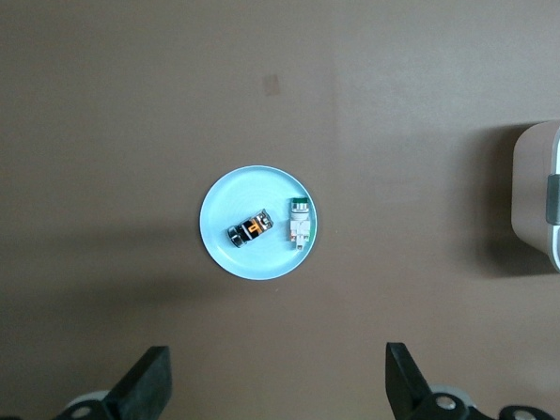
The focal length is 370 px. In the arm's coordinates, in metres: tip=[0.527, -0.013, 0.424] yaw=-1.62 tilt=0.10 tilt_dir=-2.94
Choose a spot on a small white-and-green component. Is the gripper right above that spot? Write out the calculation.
Small white-and-green component: pixel (299, 206)
Spot straight below the gripper: (290, 204)
Gap right in the picture ≈ 0.013 m
Gap up in the picture ≈ 0.001 m
Picture right, in the arm's axes = (cos(yaw), sin(yaw)) = (cos(-1.62), sin(-1.62)) = (-0.049, -0.999)
Picture up, in the arm's axes = (-sin(yaw), cos(yaw)) = (0.999, -0.049)
Move = gap right × picture right + gap up × picture up = 0.013 × (-0.049, -0.999) + 0.001 × (0.999, -0.049) = (0.000, -0.013) m
Goal = tip + move = (0.527, -0.013) + (0.000, -0.013) = (0.527, -0.026) m
Length of the move = √(0.000² + (-0.013)²) = 0.013 m
Lined up (within 0.02 m)? 0.013 < 0.02, so yes
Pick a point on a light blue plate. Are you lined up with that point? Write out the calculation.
Light blue plate: pixel (247, 191)
Spot straight below the gripper: (290, 204)
Gap right in the picture ≈ -0.068 m
Gap up in the picture ≈ 0.023 m
Picture right, in the arm's axes = (cos(yaw), sin(yaw)) = (cos(-1.62), sin(-1.62)) = (-0.049, -0.999)
Picture up, in the arm's axes = (-sin(yaw), cos(yaw)) = (0.999, -0.049)
Move = gap right × picture right + gap up × picture up = -0.068 × (-0.049, -0.999) + 0.023 × (0.999, -0.049) = (0.026, 0.067) m
Goal = tip + move = (0.527, -0.013) + (0.026, 0.067) = (0.553, 0.054) m
Length of the move = √(0.026² + 0.067²) = 0.072 m
Lined up (within 0.02 m)? 0.072 ≥ 0.02, so no
